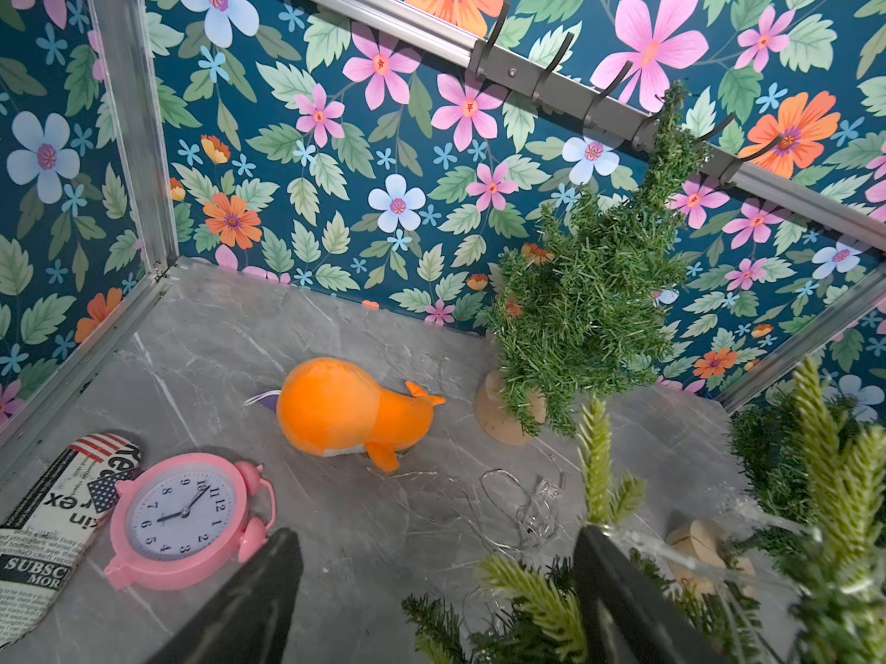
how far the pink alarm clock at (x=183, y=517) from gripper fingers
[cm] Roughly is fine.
Distance is 36 centimeters.
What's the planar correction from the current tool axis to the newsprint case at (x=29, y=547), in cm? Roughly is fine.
Roughly 33 centimeters left and 19 centimeters down.
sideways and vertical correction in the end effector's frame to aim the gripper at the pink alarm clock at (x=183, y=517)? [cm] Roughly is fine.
Move 24 centimeters left and 21 centimeters down.
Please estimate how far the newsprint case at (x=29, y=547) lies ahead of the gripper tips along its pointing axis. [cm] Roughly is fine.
Roughly 13 centimeters ahead of the tips.
